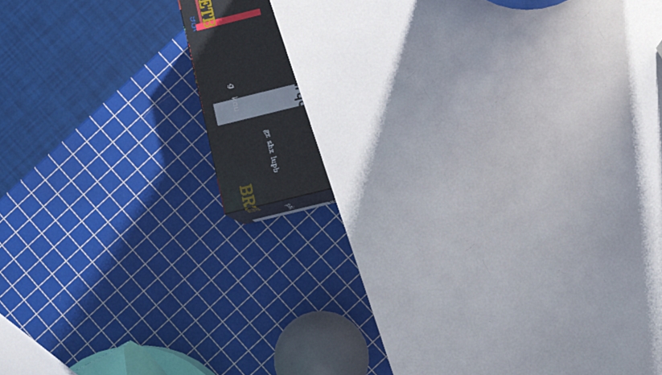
Input: From this vantage point, how far off is the ball at (321, 349)?
[A] 41.3 cm
[B] 219.1 cm
[C] 72.1 cm
[D] 125.7 cm
Output: [C] 72.1 cm
Input: Where along the depth axis is the box at (252, 109), counting from the camera?
[A] 38.6 cm
[B] 136.6 cm
[C] 72.7 cm
[D] 20.5 cm
Output: [C] 72.7 cm
Input: Could you tell me how far apart the box at (252, 109) and the ball at (321, 349) really are?
[A] 14.5 cm
[B] 6.8 cm
[C] 3.2 cm
[D] 30.9 cm
Output: [A] 14.5 cm
Input: Using depth, how far is the spot at pixel (212, 142) from the spot at pixel (303, 303)?
[A] 12.4 cm
[B] 21.2 cm
Output: [A] 12.4 cm
Input: Along the viewing direction, how far away is the spot at pixel (272, 162)?
[A] 72.2 cm
[B] 42.3 cm
[C] 24.8 cm
[D] 14.5 cm
Output: [A] 72.2 cm
Input: From the camera's point of view, which is nearer: the spot at pixel (466, 287) or the spot at pixel (212, 142)?
[A] the spot at pixel (466, 287)
[B] the spot at pixel (212, 142)
Output: [A] the spot at pixel (466, 287)
Input: How much farther into the scene does the spot at pixel (176, 18) lie than the spot at pixel (252, 0)?
[A] 43.7 cm
[B] 23.9 cm
[C] 79.9 cm
[D] 146.3 cm
Output: [C] 79.9 cm
Input: Tell me how far into the scene the spot at pixel (303, 303) sits, measured from the camera.
[A] 31.4 cm
[B] 78.1 cm
[C] 19.9 cm
[D] 49.5 cm
Output: [B] 78.1 cm
